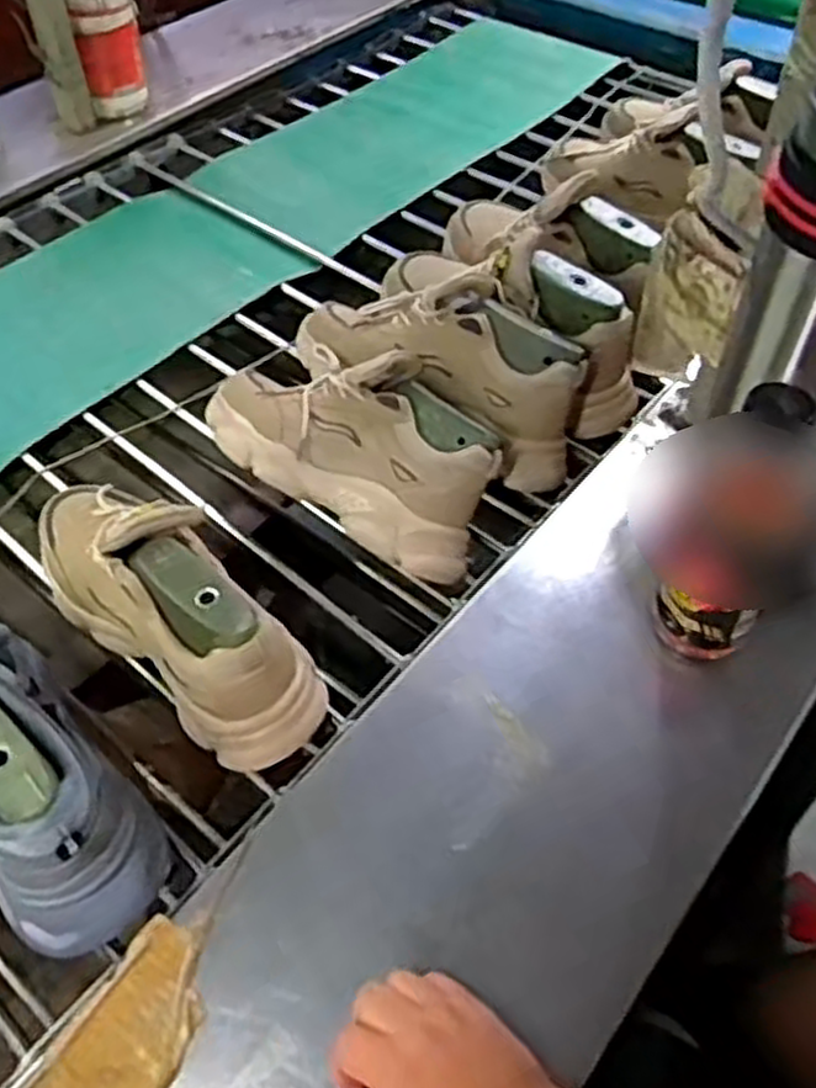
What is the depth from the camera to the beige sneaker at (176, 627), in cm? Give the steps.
Opposite edges: (58, 492), (312, 737)
Real size parallel to the image plane ≈ 26.4 cm
Apparent size = √((312 - 58)² + (737 - 492)²) = 353 px
Focal length ≈ 910 px
Distance from the camera = focal length × real size / apparent size = 910 × 26.4 / 353 = 68.1 cm
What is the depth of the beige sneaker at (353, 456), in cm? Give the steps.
Opposite edges: (208, 400), (467, 573)
Real size parallel to the image plane ≈ 28.0 cm
Apparent size = √((467 - 208)² + (573 - 400)²) = 311 px
Distance from the camera = focal length × real size / apparent size = 910 × 28.0 / 311 = 81.9 cm
